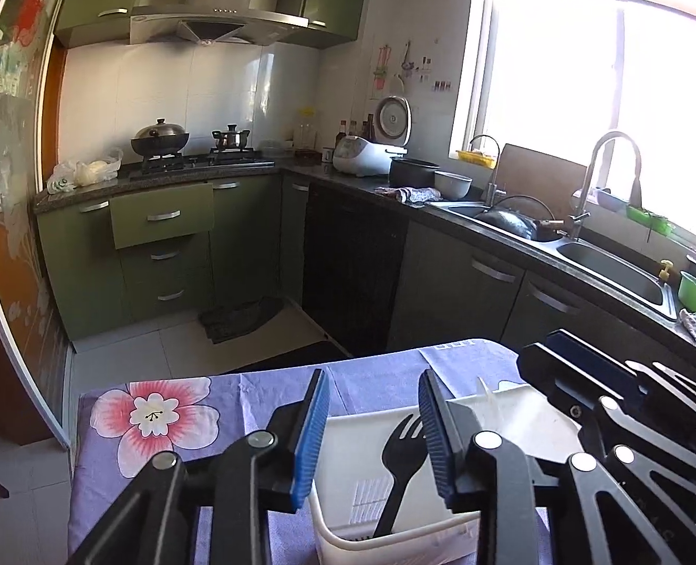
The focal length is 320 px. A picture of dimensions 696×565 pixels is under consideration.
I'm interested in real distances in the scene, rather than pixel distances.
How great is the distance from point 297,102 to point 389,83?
73.0cm

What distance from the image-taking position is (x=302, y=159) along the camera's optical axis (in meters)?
1.920

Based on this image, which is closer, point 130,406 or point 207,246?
point 130,406

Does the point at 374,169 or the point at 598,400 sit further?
the point at 374,169

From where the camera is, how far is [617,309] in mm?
503

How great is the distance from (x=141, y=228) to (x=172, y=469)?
4.627ft

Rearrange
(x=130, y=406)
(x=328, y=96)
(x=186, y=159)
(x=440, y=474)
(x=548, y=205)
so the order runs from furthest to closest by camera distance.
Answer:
(x=328, y=96), (x=186, y=159), (x=548, y=205), (x=130, y=406), (x=440, y=474)

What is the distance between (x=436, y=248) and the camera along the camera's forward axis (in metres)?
0.907

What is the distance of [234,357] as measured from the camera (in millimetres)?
1447

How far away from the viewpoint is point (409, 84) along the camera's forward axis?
148.9 cm

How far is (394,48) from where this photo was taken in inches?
58.70

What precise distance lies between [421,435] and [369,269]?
1.044 m

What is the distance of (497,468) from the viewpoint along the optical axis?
6.1cm

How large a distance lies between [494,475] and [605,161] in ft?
4.540

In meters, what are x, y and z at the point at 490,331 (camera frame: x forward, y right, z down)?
(0.803, 0.382, 0.128)

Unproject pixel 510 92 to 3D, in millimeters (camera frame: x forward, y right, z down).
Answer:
(1188, 739, -911)

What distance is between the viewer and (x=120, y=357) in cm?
128.9

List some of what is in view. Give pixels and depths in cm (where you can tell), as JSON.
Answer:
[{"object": "sink counter", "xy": [606, 271]}, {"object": "black plastic fork", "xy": [402, 461], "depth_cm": 14.0}, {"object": "white plastic basket", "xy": [344, 545], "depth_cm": 8.4}, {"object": "purple flowered tablecloth", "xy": [165, 428], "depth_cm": 27.8}]
